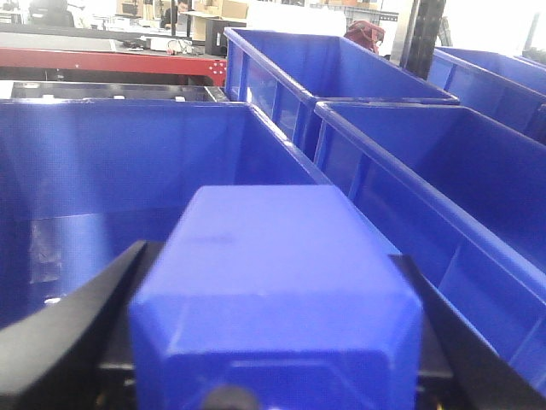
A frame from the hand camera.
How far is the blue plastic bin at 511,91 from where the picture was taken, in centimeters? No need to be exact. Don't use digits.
one hundred two centimetres
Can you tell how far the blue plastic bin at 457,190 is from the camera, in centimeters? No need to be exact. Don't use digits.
eighty-two centimetres
